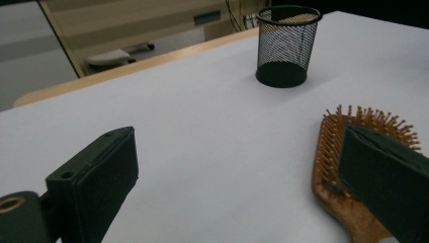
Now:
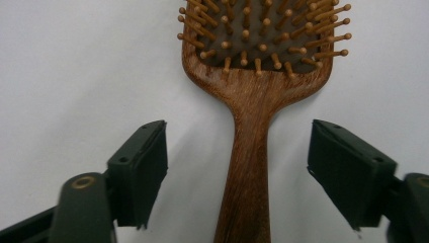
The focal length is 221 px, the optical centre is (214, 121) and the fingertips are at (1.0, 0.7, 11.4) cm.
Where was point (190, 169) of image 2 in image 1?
out of view
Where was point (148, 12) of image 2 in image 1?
[285, 155]
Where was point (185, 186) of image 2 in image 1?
out of view
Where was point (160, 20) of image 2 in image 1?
[291, 162]
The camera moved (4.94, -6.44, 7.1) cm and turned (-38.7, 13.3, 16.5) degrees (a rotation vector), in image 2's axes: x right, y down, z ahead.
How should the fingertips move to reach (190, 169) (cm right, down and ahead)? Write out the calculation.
Same point in image 1: out of view, so can't triangulate
Depth ~ 12.3 cm
Right of the camera = (x - centre x) * depth / focal length = (190 - 214) * 12.3 / 221 = -1.3 cm
Down from the camera = (y - centre y) * depth / focal length = (169 - 121) * 12.3 / 221 = 2.7 cm
Offset = (right, down, depth) - fingertips = (-1.3, 2.7, 12.3) - (1.0, 0.7, 11.4) = (-2.3, 2.0, 0.9) cm
If I closed now, would that point be between the fingertips? no
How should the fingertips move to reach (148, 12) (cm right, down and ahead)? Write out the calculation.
Same point in image 1: (285, 155)
Lens distortion: small
Corrected for the turn = (285, 155) rotated by (38.7, -13.3, -16.5) degrees = (221, -20)
Parallax in x = 221 - 148 = 73 px
Pixels from centre = 221 - 214 = 7 px
Depth = (focal length * move right - pixels from centre * move ahead) / parallax = (221 * 4.94 - 7 * 7.1) / 73 = (1091.74 - 49.7) / 73 = 1042.04 / 73 = 14.3 cm
Right of the camera = (x - centre x) * depth / focal length = (148 - 214) * 14.3 / 221 = -4.3 cm
Down from the camera = (y - centre y) * depth / focal length = (12 - 121) * 14.3 / 221 = -7.1 cm
Offset = (right, down, depth) - fingertips = (-4.3, -7.1, 14.3) - (1.0, 0.7, 11.4) = (-5.3, -7.8, 2.9) cm
If I closed now, would that point be between the fingertips? no
